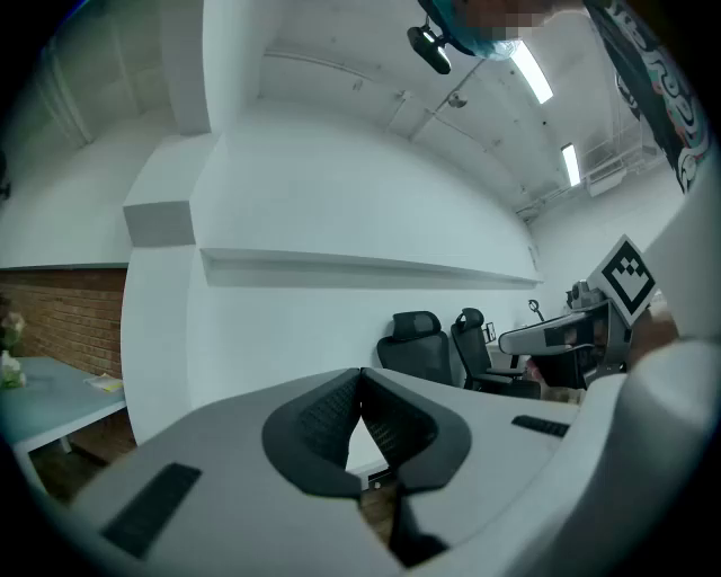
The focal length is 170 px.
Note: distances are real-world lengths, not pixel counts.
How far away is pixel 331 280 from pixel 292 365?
1.788ft

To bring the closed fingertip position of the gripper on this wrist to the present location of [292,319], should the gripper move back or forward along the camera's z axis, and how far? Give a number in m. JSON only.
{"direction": "forward", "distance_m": 0.786}

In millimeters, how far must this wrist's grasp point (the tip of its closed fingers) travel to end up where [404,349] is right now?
1012

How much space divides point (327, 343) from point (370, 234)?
698mm

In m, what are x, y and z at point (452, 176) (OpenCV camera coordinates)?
(1.160, -1.406, 1.792)

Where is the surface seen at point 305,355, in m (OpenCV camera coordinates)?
(-0.304, 0.381, 0.878)

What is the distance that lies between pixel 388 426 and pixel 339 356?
942 mm

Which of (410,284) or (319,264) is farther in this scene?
(410,284)

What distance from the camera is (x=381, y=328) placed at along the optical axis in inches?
43.01

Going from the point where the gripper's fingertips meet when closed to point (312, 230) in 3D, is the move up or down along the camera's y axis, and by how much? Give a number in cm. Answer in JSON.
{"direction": "up", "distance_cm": 36.1}

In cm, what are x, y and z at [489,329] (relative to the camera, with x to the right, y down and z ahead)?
(138.1, 46.3, 155.2)

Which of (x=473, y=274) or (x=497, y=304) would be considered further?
(x=497, y=304)

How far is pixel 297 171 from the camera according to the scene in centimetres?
93.5

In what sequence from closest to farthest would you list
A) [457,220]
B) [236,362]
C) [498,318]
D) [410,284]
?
[236,362], [410,284], [457,220], [498,318]

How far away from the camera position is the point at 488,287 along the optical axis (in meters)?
1.747

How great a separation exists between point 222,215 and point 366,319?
3.336 ft

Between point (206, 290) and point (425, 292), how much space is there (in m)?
1.452

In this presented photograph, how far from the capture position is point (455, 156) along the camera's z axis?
1.840 metres

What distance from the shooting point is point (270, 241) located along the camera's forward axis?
78.3 centimetres

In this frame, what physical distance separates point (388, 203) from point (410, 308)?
79.0 cm

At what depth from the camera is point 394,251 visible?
1.075 m

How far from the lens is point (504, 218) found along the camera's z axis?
89.23 inches

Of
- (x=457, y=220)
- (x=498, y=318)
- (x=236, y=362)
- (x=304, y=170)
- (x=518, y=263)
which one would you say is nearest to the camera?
(x=236, y=362)

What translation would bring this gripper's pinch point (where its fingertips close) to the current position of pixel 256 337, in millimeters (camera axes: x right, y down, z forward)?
(-561, 216, 688)

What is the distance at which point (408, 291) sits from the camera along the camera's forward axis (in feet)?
4.092

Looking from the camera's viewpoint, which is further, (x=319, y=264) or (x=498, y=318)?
(x=498, y=318)

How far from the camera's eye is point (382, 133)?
1.447m
